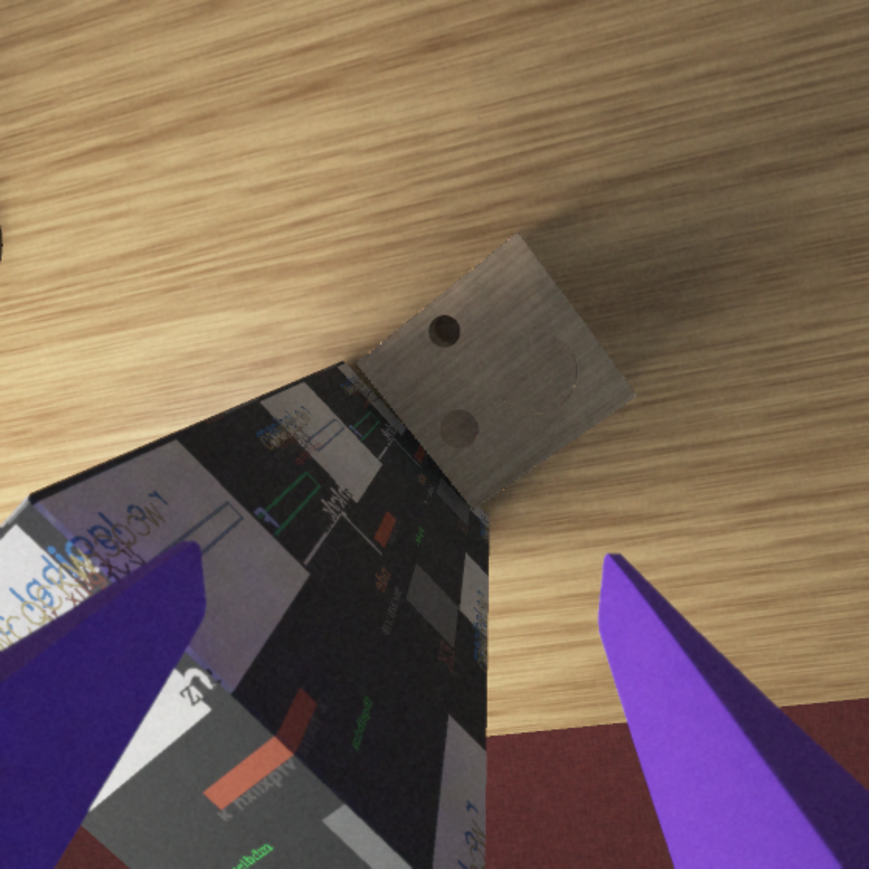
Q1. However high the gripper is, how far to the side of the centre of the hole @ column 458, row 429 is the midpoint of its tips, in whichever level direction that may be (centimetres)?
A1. 1.3

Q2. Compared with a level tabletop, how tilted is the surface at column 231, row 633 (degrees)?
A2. 90

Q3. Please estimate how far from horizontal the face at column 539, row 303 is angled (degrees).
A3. 0

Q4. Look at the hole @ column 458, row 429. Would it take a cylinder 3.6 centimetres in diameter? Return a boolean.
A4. false

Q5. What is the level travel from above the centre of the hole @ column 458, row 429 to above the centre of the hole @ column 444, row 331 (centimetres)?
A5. 5.2

